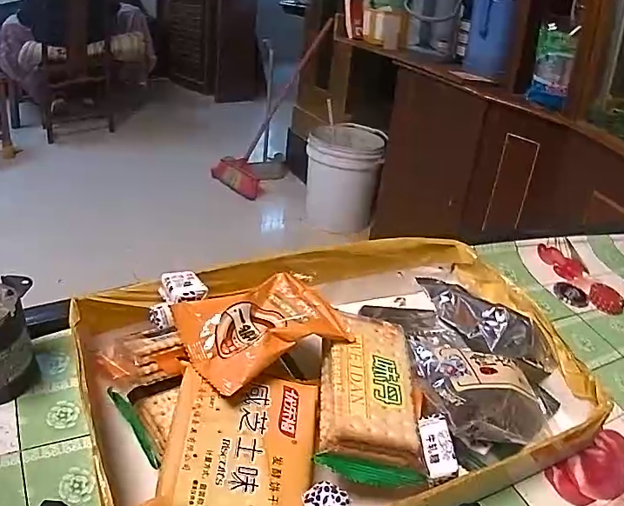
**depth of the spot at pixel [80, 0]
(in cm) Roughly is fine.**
256

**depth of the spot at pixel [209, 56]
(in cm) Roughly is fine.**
373

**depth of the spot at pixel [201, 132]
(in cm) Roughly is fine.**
311

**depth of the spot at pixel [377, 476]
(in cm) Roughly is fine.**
23

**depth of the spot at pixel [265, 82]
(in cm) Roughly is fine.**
391

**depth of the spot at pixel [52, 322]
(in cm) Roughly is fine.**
33

